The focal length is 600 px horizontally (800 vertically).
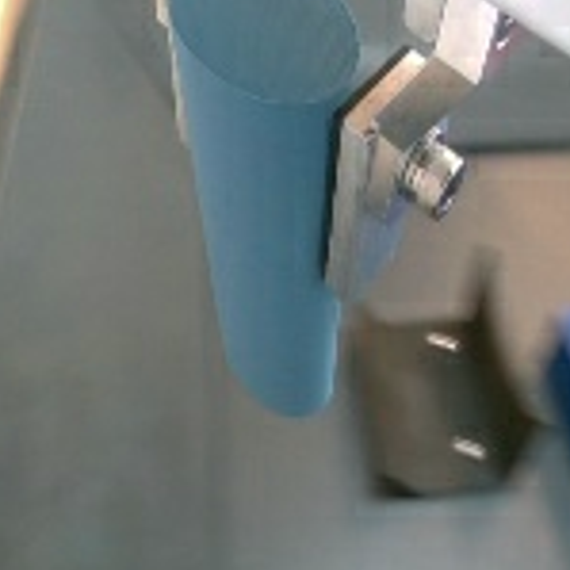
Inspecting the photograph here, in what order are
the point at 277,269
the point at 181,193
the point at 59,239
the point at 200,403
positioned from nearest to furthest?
the point at 277,269 → the point at 59,239 → the point at 200,403 → the point at 181,193

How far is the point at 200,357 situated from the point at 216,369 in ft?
0.06

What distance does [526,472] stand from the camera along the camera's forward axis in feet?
1.53

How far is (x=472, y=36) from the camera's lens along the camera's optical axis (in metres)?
0.10

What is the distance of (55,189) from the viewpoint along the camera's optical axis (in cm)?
43.4

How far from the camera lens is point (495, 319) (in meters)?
0.46

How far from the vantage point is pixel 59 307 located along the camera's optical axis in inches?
15.51

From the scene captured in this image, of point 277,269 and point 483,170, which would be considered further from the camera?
point 483,170

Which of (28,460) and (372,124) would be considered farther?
(28,460)

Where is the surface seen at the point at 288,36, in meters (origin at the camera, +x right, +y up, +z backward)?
(0.001, 0.036, -0.116)

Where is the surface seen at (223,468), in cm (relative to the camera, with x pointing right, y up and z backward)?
(-4.8, -10.7, -45.8)

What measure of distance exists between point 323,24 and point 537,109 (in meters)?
0.59

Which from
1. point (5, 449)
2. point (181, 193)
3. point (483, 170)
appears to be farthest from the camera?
point (483, 170)

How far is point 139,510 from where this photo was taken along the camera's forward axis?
37.7 centimetres

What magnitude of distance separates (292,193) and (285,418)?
37.1cm

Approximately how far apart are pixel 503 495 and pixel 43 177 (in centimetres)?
38.6

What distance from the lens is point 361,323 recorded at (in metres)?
0.49

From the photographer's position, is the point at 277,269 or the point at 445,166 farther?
the point at 277,269

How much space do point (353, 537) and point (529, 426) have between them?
0.446ft

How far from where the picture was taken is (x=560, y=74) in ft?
2.11

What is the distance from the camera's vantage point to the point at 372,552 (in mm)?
431

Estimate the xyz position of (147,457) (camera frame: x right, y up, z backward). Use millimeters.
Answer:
(-94, -88, -400)

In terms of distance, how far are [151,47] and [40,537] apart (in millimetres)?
412
